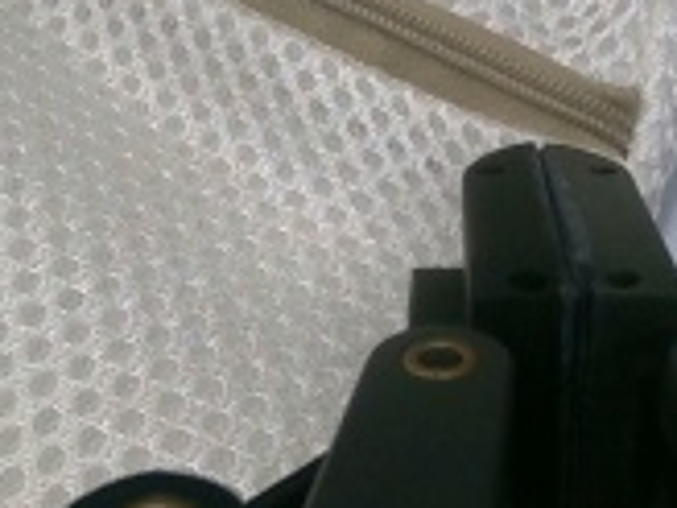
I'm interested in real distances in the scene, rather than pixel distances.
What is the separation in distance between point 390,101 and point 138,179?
1.42 inches

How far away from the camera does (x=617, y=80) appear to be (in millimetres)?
123

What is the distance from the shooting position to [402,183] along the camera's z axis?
121mm

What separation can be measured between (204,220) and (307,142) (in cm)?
1.8

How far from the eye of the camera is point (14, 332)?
11.9 cm

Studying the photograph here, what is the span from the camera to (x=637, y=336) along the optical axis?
0.074m

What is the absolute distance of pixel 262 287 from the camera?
0.395 ft

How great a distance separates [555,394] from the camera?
7.7 cm

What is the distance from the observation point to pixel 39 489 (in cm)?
11.1

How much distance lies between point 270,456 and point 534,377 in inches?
1.68

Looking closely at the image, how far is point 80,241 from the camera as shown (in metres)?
0.124

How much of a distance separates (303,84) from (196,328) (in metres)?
0.037

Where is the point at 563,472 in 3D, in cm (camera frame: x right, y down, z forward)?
(2.0, 2.0, 7.9)

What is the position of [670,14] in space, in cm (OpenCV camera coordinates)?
(4.8, -3.5, 12.4)

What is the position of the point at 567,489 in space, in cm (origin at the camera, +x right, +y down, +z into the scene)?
(2.1, 2.1, 7.9)

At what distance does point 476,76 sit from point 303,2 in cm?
2.9

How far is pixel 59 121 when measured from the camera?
133 millimetres

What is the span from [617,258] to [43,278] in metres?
0.075
